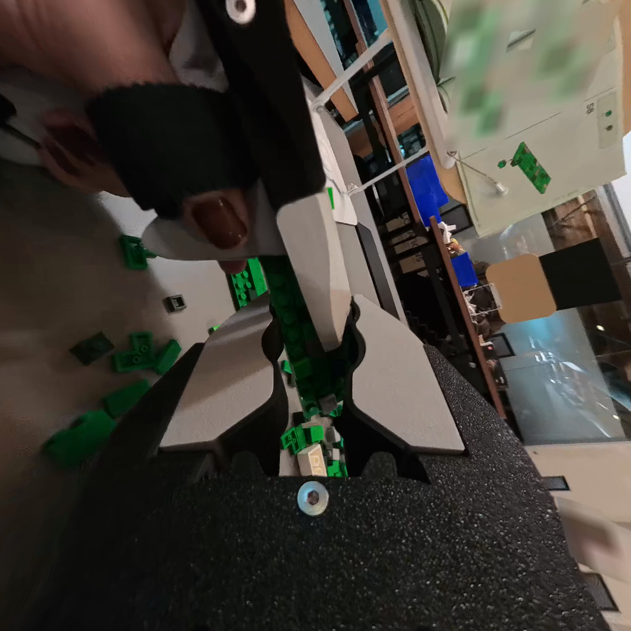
[INFO] measured depth of the spot at pixel (15,157): 96 mm
[INFO] the spot at pixel (3,466) / the spot at pixel (562,375) distance: 4279 mm
[INFO] range the spot at pixel (394,157) to the spot at pixel (365,310): 1809 mm
[INFO] how much farther the spot at pixel (340,186) is than the spot at pixel (16,395): 363 mm
[INFO] the spot at pixel (3,466) vs the spot at pixel (394,157) farther: The spot at pixel (394,157)
